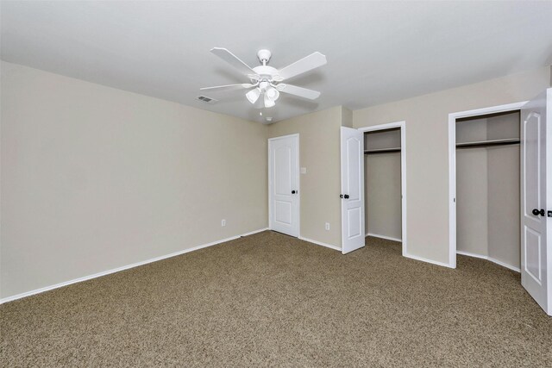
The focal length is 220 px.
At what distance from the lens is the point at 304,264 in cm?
322

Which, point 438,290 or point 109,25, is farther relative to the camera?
point 438,290

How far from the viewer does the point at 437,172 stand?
124 inches

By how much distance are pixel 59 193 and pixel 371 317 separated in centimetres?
359

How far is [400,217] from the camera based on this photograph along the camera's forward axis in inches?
167

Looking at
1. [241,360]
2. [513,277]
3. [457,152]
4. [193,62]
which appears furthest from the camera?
[457,152]

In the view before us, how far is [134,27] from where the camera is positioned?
175 cm

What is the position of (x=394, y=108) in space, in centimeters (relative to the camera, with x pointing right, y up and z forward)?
(188, 120, 354)

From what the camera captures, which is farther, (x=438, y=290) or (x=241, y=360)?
(x=438, y=290)

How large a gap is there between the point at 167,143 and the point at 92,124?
922 millimetres

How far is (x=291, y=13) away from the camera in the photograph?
1590mm

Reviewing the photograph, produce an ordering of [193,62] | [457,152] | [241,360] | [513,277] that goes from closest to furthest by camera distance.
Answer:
[241,360], [193,62], [513,277], [457,152]

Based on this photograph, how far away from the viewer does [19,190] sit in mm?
2355

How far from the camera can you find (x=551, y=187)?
2.03m

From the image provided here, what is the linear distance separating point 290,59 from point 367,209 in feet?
11.6

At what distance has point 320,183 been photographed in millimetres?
4051

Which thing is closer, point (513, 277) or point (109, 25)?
point (109, 25)

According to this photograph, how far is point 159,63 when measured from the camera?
230 cm

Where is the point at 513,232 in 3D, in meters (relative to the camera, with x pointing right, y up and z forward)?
(3.22, -0.65, 3.02)

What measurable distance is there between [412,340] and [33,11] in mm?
3713

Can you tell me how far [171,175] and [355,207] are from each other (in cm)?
308

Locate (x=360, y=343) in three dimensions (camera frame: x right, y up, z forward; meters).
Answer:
(0.65, -1.22, 1.71)

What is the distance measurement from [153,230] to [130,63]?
2238mm
